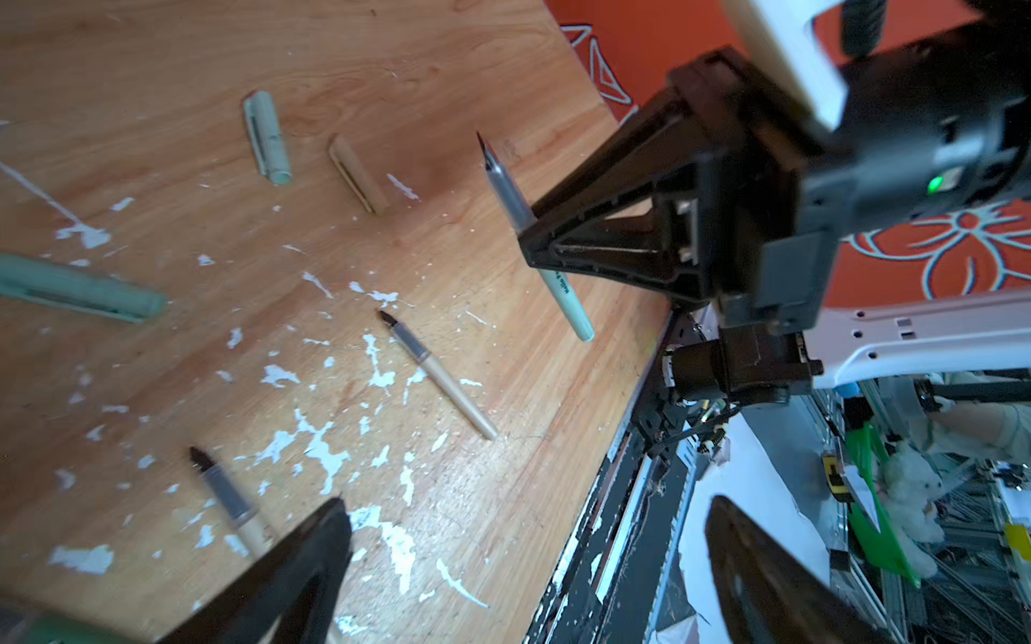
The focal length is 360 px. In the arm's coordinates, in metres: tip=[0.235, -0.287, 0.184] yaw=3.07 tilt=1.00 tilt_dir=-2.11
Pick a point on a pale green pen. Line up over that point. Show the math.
Pale green pen: pixel (517, 209)
Going straight down, the gripper lands at: (358, 488)
Offset right in the picture: about 0.012 m
Offset up in the picture: about 0.107 m
Picture right, in the arm's axes = (cos(yaw), sin(yaw)) = (cos(3.07), sin(3.07)) = (-0.997, 0.072)
Picture up, in the arm's axes = (-sin(yaw), cos(yaw)) = (-0.072, -0.997)
Move = offset right * picture right + offset up * picture up = 0.012 * (-0.997, 0.072) + 0.107 * (-0.072, -0.997) = (-0.020, -0.106) m
Goal = tip + move = (0.235, -0.287) + (-0.020, -0.106) = (0.215, -0.393) m
Length of the move = sqrt((-0.020)^2 + (-0.106)^2) = 0.108 m
Lined up before moving (within 0.02 m)? 0.108 >= 0.02, so no
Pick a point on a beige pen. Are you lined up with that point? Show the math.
Beige pen: pixel (427, 360)
Going straight down, the gripper lands at: (358, 488)
Offset right in the picture: about 0.034 m
Offset up in the picture: about 0.079 m
Picture right, in the arm's axes = (cos(yaw), sin(yaw)) = (cos(3.07), sin(3.07)) = (-0.997, 0.072)
Picture up, in the arm's axes = (-sin(yaw), cos(yaw)) = (-0.072, -0.997)
Move = offset right * picture right + offset up * picture up = 0.034 * (-0.997, 0.072) + 0.079 * (-0.072, -0.997) = (-0.040, -0.076) m
Goal = tip + move = (0.235, -0.287) + (-0.040, -0.076) = (0.195, -0.363) m
Length of the move = sqrt((-0.040)^2 + (-0.076)^2) = 0.086 m
Lined up (within 0.02 m)? 0.086 >= 0.02, so no
